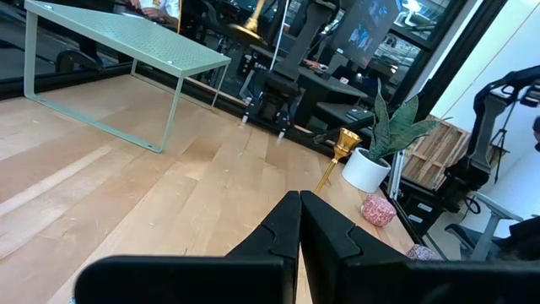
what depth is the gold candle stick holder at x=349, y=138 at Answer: 45.5 cm
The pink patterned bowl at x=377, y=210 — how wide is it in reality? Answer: 5.8 cm
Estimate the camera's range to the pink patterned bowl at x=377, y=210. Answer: 51.8 cm
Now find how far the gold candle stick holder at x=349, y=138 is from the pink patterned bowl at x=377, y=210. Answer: 16.3 cm
